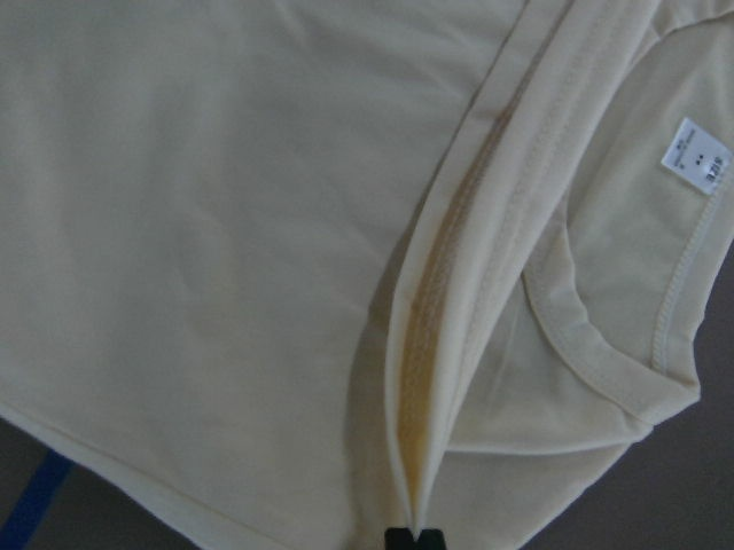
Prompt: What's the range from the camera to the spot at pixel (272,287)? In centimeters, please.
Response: 18.5

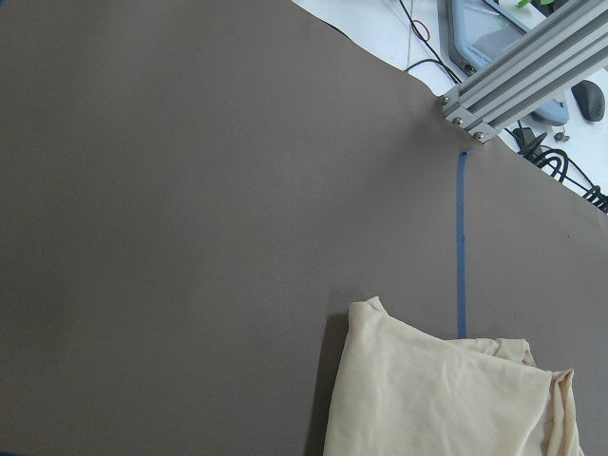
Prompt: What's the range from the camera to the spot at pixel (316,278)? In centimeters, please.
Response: 31.5

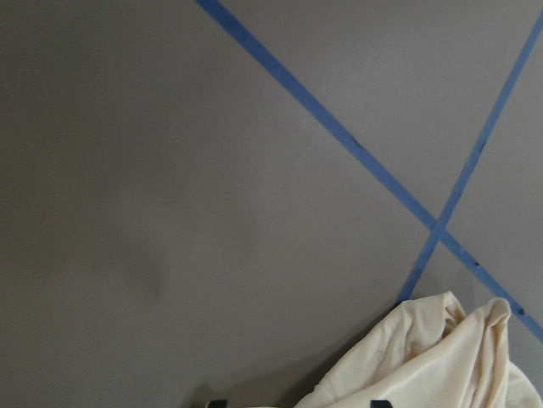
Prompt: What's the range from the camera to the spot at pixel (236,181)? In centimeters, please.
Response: 22.1

